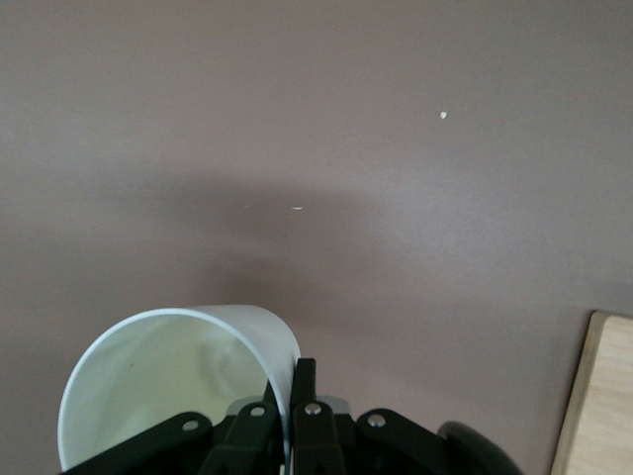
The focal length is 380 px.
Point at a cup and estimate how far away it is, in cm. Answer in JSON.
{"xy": [168, 361], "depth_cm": 17.5}
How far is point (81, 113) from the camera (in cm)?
29.9
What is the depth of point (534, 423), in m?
0.285
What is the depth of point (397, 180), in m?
0.283
